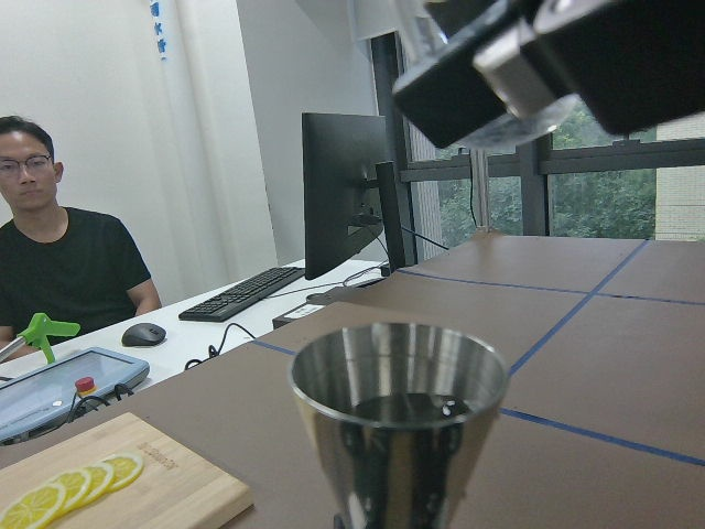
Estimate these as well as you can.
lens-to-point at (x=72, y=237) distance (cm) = 155
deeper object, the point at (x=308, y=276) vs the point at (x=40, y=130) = point at (x=40, y=130)
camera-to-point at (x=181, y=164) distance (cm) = 258
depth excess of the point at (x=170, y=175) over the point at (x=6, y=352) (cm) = 170
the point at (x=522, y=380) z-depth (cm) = 59
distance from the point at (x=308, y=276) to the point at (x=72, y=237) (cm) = 94
